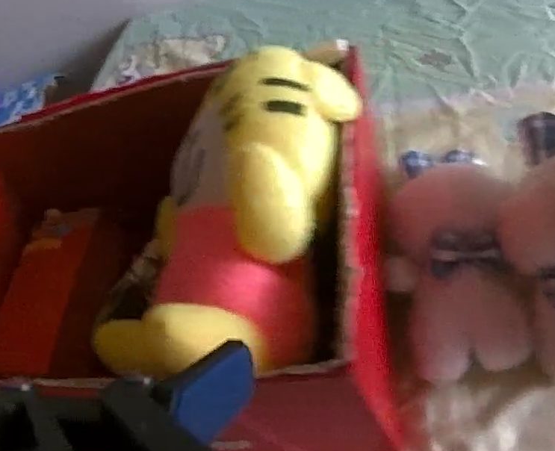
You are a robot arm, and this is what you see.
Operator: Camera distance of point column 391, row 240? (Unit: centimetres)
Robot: Around 30.3 cm
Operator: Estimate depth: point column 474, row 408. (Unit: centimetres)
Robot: Around 27.6 cm
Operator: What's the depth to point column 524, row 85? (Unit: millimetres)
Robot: Around 417 mm
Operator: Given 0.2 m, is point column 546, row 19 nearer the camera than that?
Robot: No
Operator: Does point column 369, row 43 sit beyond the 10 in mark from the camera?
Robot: Yes
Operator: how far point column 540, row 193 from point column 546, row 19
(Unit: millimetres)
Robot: Around 309 mm
